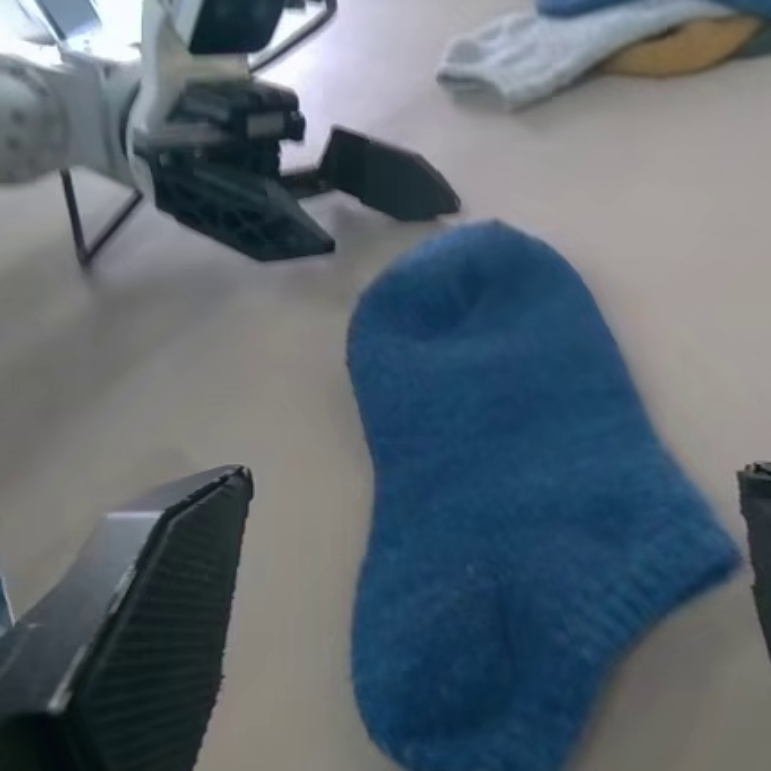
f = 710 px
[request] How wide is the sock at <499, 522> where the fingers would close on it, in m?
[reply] Approximately 0.088 m.
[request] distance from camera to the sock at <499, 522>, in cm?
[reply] 17.8 cm, roughly.
